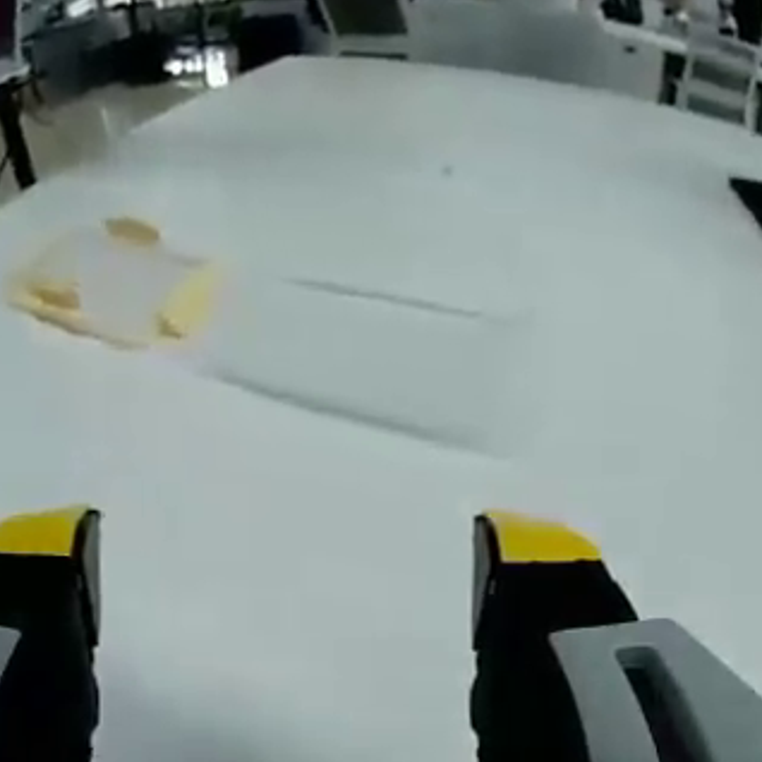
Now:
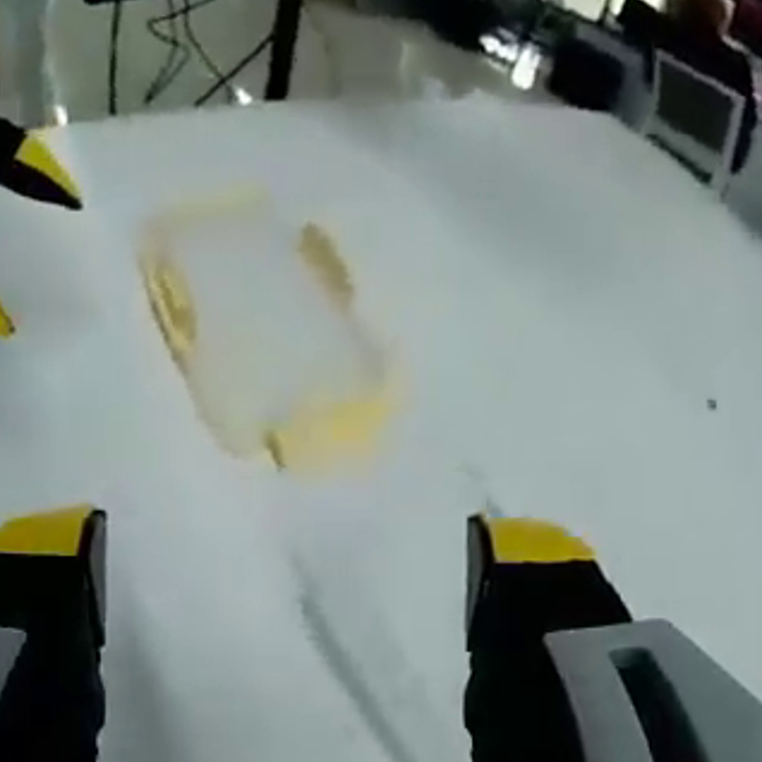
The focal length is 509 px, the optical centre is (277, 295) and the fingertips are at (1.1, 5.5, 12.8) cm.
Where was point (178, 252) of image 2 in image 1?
[41, 271]
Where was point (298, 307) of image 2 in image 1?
[133, 261]
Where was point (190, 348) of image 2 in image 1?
[81, 314]
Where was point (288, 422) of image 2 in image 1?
[168, 310]
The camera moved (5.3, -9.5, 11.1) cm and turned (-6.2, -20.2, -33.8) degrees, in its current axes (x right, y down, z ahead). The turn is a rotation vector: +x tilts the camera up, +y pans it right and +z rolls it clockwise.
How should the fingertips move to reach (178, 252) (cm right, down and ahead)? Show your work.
Match in image 1: (41, 271)
Lens distortion: too large to triangulate
Estimated depth ≈ 33.2 cm
Right of the camera = (x - centre x) · depth / focal length = (178 - 277) · 33.2 / 509 = -6.5 cm
Down from the camera = (y - centre y) · depth / focal length = (252 - 295) · 33.2 / 509 = -2.8 cm
From the fingertips = (right, down, depth) - fingertips = (-6.5, -2.8, 33.2) - (1.1, 5.5, 12.8) = (-7.6, -8.3, 20.4) cm
Between the fingers? no
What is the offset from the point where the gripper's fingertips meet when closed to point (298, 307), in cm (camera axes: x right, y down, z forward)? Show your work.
Match in image 1: (133, 261)
Lens distortion: small
Corrected for the turn = (133, 261) rotated by (6.2, 20.2, 33.8) degrees = (364, 187)
Disparity in y = 187 - 307 = -120 px
Pixels from centre = 187 - 295 = -108 px
Depth = (focal length · move down - pixels from centre · move ahead) / disparity = (509 · (-9.5) - (-108) · 11.1) / (-120) = (-4835.5 - (-1198.8)) / (-120) = -3636.7 / (-120) = 30.3 cm
Right of the camera = (x - centre x) · depth / focal length = (298 - 277) · 30.3 / 509 = 1.3 cm
Down from the camera = (y - centre y) · depth / focal length = (307 - 295) · 30.3 / 509 = 0.7 cm
From the fingertips = (right, down, depth) - fingertips = (1.3, 0.7, 30.3) - (1.1, 5.5, 12.8) = (0.2, -4.8, 17.5) cm
Between the fingers? no
